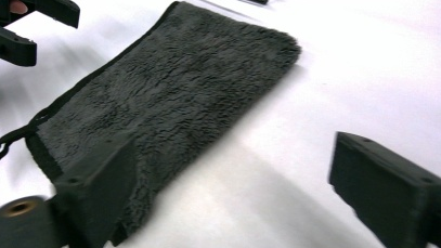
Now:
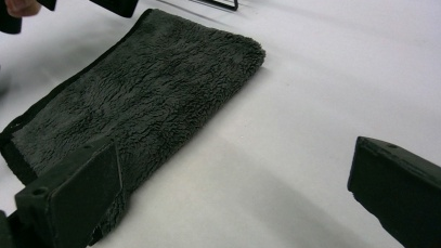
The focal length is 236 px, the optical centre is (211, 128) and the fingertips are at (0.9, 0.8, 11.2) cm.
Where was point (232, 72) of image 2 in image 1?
[266, 69]
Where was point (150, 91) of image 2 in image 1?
[177, 87]
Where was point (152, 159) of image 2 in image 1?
[180, 159]
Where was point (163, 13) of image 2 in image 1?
[190, 6]
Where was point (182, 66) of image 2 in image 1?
[211, 62]
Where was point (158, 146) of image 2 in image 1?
[187, 145]
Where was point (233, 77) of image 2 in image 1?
[267, 74]
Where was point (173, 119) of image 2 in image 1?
[203, 117]
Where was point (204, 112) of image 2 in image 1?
[235, 110]
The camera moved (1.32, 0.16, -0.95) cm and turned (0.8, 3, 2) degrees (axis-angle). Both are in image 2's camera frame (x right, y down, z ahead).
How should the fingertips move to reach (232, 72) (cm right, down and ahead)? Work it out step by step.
Same point in image 1: (266, 69)
Lens distortion: small
With the camera's turn undone = (266, 69) rotated by (-0.8, -3, -2) degrees = (251, 71)
Parallax in x = 251 - 232 = 19 px
Pixels from centre = 251 - 211 = 40 px
Depth = (focal length * move right - pixels from centre * move ahead) / parallax = (236 * 1.32 - 40 * (-0.95)) / 19 = (311.52 - (-38)) / 19 = 349.52 / 19 = 18.4 cm
Right of the camera = (x - centre x) * depth / focal length = (232 - 211) * 18.4 / 236 = 1.6 cm
Down from the camera = (y - centre y) * depth / focal length = (72 - 128) * 18.4 / 236 = -4.4 cm
From the fingertips = (right, down, depth) - fingertips = (1.6, -4.4, 18.4) - (0.9, 0.8, 11.2) = (0.7, -5.2, 7.2) cm
Between the fingers? no
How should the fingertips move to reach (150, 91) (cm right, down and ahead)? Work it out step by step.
Same point in image 1: (177, 87)
Lens distortion: small
With the camera's turn undone = (177, 87) rotated by (-0.8, -3, -2) degrees = (163, 91)
Parallax in x = 163 - 150 = 13 px
Pixels from centre = 163 - 211 = -48 px
Depth = (focal length * move right - pixels from centre * move ahead) / parallax = (236 * 1.32 - (-48) * (-0.95)) / 13 = (311.52 - 45.6) / 13 = 265.92 / 13 = 20.5 cm
Right of the camera = (x - centre x) * depth / focal length = (150 - 211) * 20.5 / 236 = -5.3 cm
Down from the camera = (y - centre y) * depth / focal length = (91 - 128) * 20.5 / 236 = -3.2 cm
From the fingertips = (right, down, depth) - fingertips = (-5.3, -3.2, 20.5) - (0.9, 0.8, 11.2) = (-6.2, -4.0, 9.3) cm
Between the fingers? no
